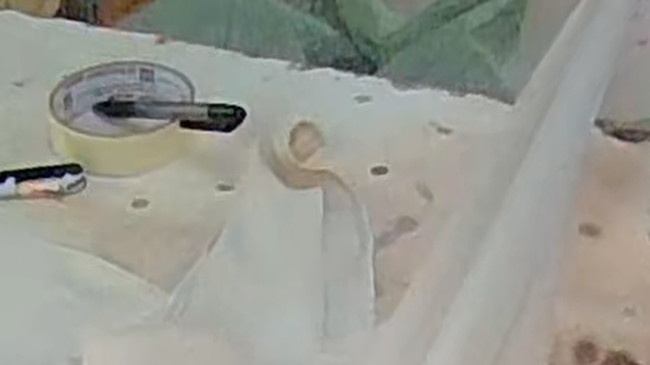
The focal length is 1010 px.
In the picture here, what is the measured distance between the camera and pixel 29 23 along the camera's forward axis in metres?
0.69

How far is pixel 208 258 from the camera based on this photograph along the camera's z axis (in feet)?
1.48

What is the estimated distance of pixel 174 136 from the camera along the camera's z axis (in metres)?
0.53

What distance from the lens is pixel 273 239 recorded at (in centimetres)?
46.7

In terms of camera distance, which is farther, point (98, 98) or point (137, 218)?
point (98, 98)

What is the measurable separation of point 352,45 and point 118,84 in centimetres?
57.8

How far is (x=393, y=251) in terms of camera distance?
48.4 centimetres

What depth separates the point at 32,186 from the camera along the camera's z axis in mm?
516

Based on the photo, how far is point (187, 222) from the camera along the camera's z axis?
0.51m

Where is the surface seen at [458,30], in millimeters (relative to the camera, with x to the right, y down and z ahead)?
(127, -146, 989)

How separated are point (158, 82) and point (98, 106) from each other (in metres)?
0.04

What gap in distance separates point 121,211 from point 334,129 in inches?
4.58

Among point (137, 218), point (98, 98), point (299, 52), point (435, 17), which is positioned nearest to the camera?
point (137, 218)

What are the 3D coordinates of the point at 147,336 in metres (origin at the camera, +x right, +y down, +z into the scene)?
(-0.072, 0.063, 0.404)

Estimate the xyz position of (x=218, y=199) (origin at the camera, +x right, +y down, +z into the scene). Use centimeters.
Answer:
(-5.5, 0.9, 51.5)

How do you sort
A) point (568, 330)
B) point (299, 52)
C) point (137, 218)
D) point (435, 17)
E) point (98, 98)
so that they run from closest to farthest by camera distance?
point (568, 330) < point (137, 218) < point (98, 98) < point (435, 17) < point (299, 52)

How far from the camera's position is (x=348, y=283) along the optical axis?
1.513 feet

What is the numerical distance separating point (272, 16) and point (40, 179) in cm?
53.8

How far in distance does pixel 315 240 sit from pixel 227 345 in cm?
9.4

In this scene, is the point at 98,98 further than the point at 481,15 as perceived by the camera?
No

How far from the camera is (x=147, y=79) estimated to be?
22.94 inches

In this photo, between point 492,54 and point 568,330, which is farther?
point 492,54

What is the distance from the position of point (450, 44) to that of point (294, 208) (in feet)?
1.79
